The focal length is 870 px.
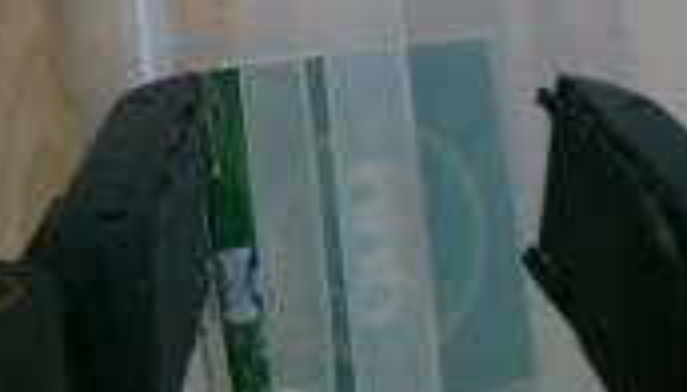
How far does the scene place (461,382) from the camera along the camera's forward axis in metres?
0.201

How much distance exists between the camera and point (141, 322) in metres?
0.075

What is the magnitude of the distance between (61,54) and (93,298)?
0.591 feet

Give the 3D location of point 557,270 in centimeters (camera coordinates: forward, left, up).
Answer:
(10.7, -2.5, -0.8)

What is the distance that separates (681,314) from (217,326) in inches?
4.68

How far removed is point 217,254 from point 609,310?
10.3 centimetres

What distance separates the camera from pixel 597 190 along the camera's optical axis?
0.092 metres

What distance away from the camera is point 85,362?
2.99 inches

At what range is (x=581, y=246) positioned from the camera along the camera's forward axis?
3.82 inches

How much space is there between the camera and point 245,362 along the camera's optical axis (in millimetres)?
182

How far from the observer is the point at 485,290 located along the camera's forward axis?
206 millimetres

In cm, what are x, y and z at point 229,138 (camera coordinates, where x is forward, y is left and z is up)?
(18.0, 2.4, 1.2)

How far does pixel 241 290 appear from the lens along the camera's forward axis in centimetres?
18.1
